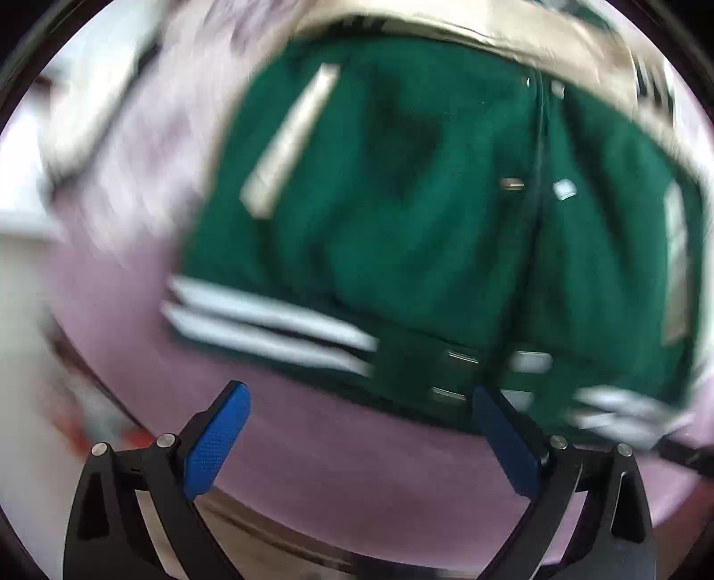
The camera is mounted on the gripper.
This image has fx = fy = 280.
- distance the surface at [357, 442] to the surface at [375, 475]: 3.3 centimetres
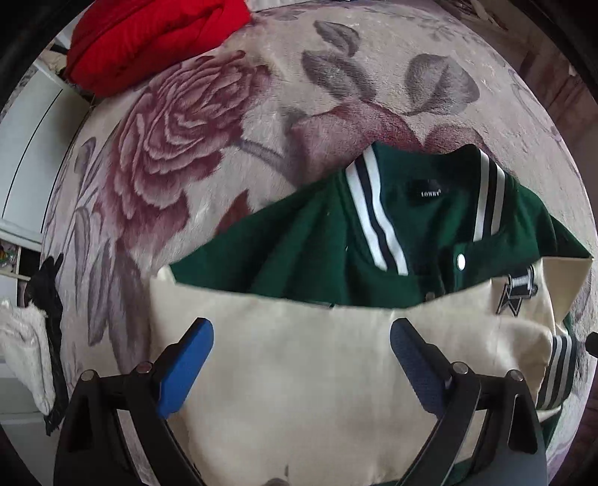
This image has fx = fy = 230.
- distance the surface at [242, 102] to the surface at [321, 304]: 34.6 centimetres
